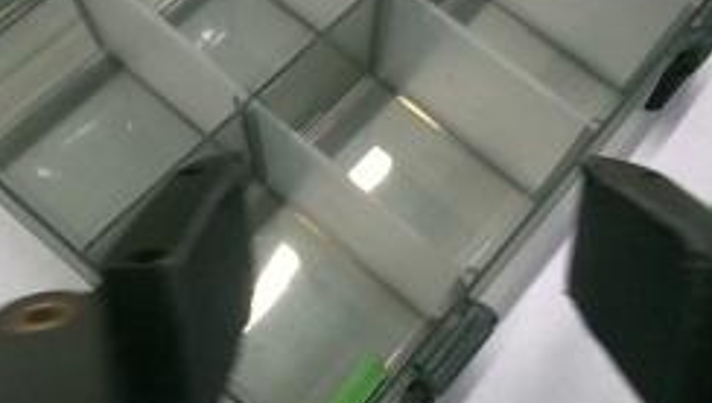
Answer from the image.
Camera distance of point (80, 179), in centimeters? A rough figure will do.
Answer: Around 18 cm.
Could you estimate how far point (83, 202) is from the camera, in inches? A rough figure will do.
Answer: Around 7 in.
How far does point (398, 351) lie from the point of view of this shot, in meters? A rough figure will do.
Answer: Around 0.16 m.
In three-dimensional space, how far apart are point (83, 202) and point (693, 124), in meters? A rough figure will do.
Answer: Around 0.18 m.
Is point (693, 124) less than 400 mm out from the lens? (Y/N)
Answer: Y.
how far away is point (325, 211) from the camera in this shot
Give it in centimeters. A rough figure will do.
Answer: Around 16 cm.
